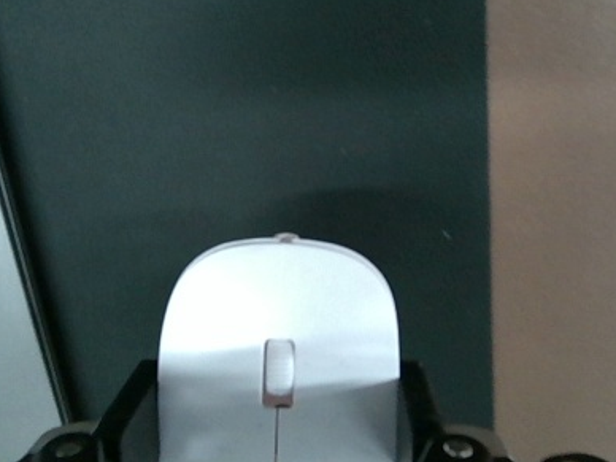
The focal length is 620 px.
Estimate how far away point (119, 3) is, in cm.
17.9
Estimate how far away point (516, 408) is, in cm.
22.1
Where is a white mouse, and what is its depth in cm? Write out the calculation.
Position in the image: (278, 359)
Opposite edges: (160, 392), (396, 398)
Size in pixels = √((396 - 160)² + (398 - 392)²) = 236 px
Actual size ≈ 5.5 cm
Distance = focal length · actual size / size in pixels = 620 · 5.5 / 236 = 14.4 cm
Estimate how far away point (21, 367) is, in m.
0.20
